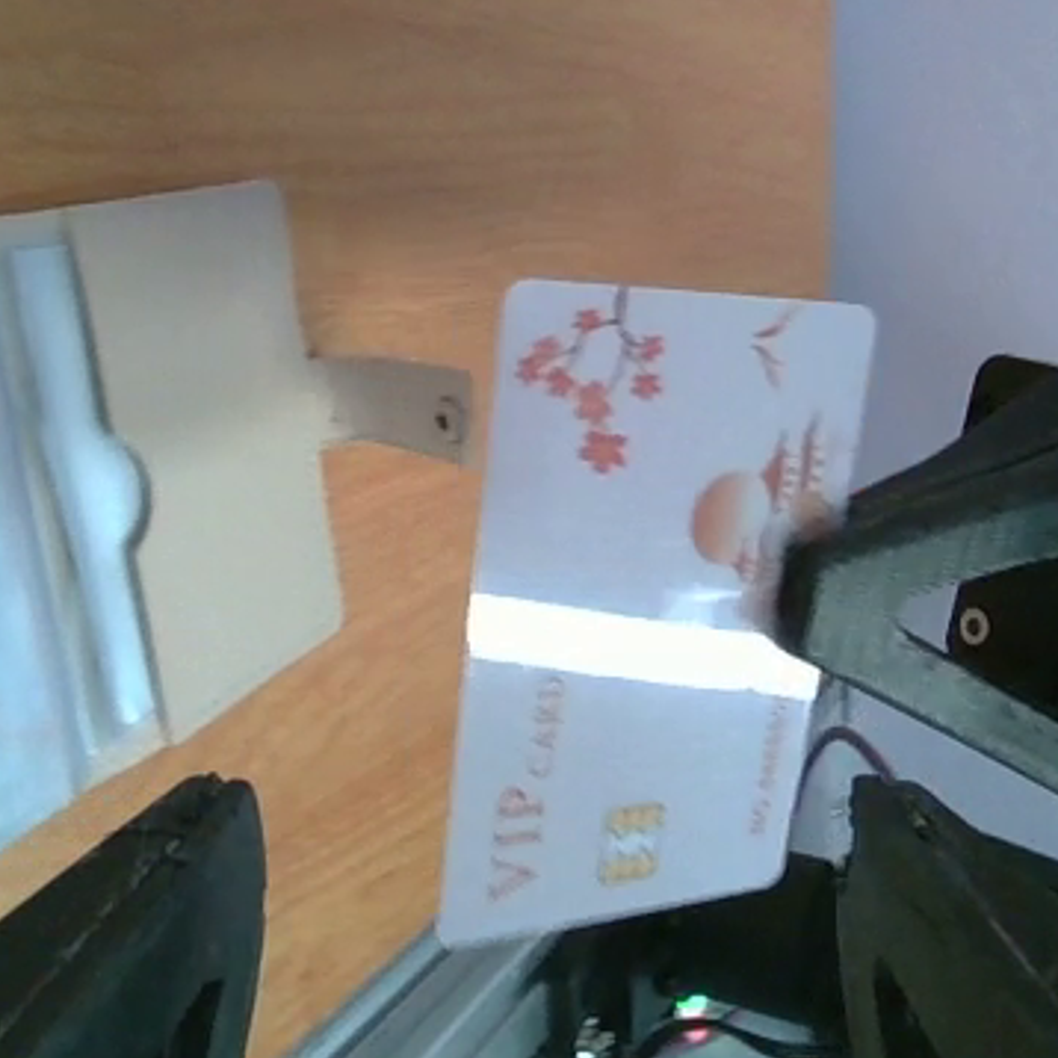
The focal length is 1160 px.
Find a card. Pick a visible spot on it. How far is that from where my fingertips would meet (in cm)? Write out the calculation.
Where the fingertips would meet: at (550, 841), depth ≈ 9.5 cm
Card: at (675, 432), depth ≈ 14.3 cm
Forward = object depth − fingertip depth = 14.3 − 9.5 = 4.8 cm
Right of the fingertips ≈ 1.6 cm
Down from the fingertips ≈ -3.4 cm
Total distance = √(forward² + right² + down²) = √(4.8² + 1.6² + (-3.4)²) = 6.1 cm
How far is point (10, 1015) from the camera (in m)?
0.06
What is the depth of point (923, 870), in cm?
8.0
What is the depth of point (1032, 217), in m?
0.65
